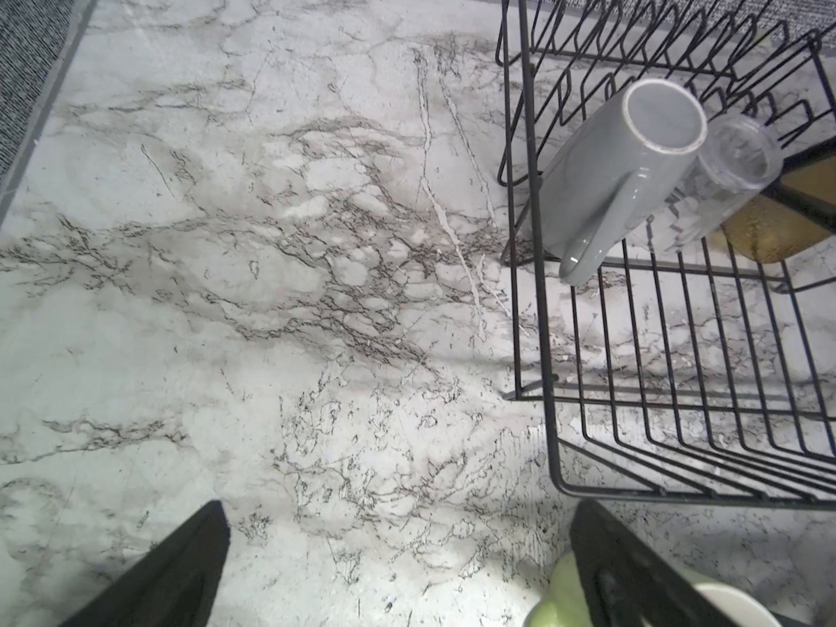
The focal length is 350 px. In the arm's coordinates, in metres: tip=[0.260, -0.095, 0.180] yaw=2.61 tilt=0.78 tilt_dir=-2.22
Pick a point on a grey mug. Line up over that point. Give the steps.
Grey mug: at (617, 168)
Where the gripper would land: (368, 467)
Gap right in the image: about 0.143 m
Gap up in the image: about 0.164 m
Image right, in the arm's axes = (cos(yaw), sin(yaw)) = (cos(2.61), sin(2.61)) = (-0.862, 0.507)
Image up, in the arm's axes = (-sin(yaw), cos(yaw)) = (-0.507, -0.862)
Move = gap right * image right + gap up * image up = 0.143 * (-0.862, 0.507) + 0.164 * (-0.507, -0.862) = (-0.206, -0.069) m
Target = tip + move = (0.260, -0.095) + (-0.206, -0.069) = (0.054, -0.164) m
Distance to move = sqrt((-0.206)^2 + (-0.069)^2) = 0.217 m
Lined up already (within 0.02 m)? 0.217 >= 0.02, so no
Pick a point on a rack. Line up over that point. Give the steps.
Rack: at (672, 356)
Where the gripper would land: (368, 467)
Gap right in the image: about 0.259 m
Gap up in the image: about 0.082 m
Image right, in the arm's axes = (cos(yaw), sin(yaw)) = (cos(2.61), sin(2.61)) = (-0.862, 0.507)
Image up, in the arm's axes = (-sin(yaw), cos(yaw)) = (-0.507, -0.862)
Move = gap right * image right + gap up * image up = 0.259 * (-0.862, 0.507) + 0.082 * (-0.507, -0.862) = (-0.265, 0.061) m
Target = tip + move = (0.260, -0.095) + (-0.265, 0.061) = (-0.005, -0.034) m
Distance to move = sqrt((-0.265)^2 + 0.061^2) = 0.272 m
Lined up already (within 0.02 m)? 0.272 >= 0.02, so no
